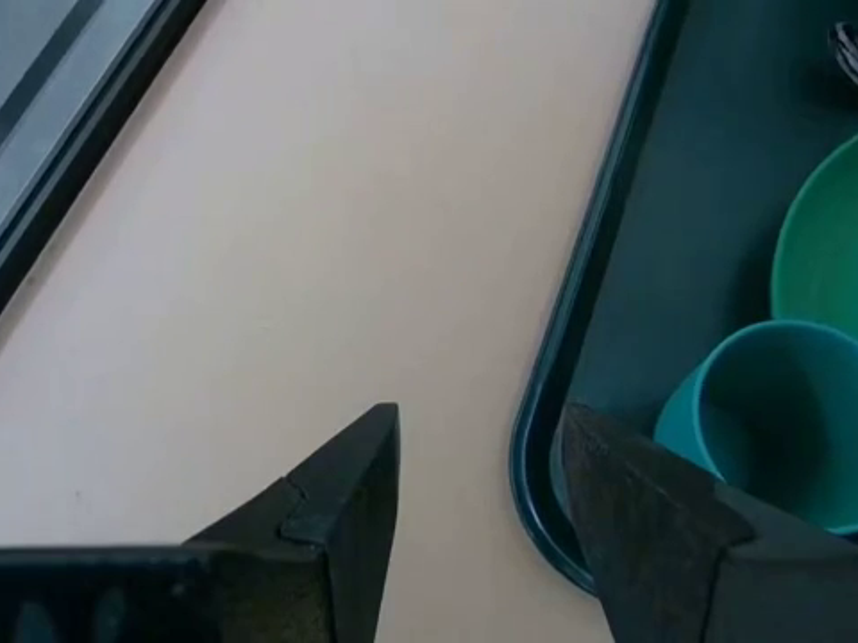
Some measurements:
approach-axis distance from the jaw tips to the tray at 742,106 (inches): 13
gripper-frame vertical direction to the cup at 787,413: down
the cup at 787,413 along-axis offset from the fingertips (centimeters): 15
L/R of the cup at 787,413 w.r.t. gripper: right
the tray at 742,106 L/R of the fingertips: right
